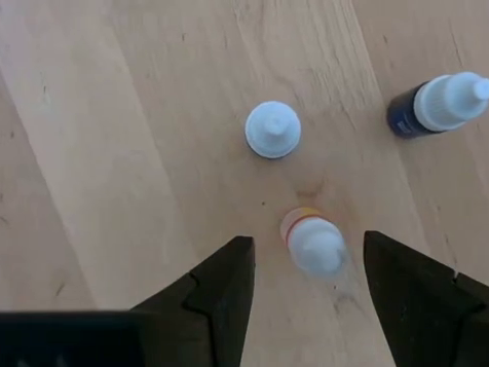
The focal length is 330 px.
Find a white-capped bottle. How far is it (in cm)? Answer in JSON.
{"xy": [311, 235], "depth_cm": 9.9}
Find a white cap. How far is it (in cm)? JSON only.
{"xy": [272, 129], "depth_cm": 9.1}
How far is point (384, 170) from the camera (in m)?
0.136
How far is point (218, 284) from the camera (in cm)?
6.7
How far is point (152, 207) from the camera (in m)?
0.133
